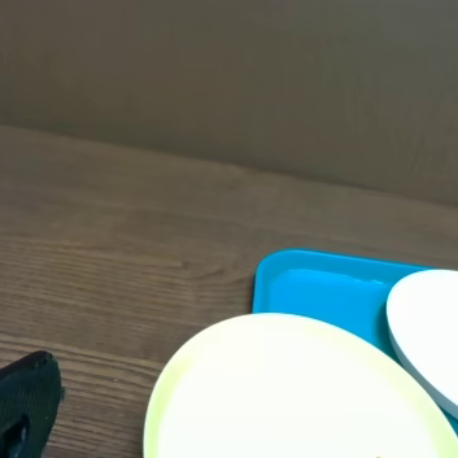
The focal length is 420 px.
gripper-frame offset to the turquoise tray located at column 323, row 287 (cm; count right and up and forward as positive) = (+5.7, -15.3, +25.8)
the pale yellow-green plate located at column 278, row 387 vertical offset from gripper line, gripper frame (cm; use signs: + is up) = -14.1
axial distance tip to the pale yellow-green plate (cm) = 12.7
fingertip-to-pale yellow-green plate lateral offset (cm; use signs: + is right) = +1.1
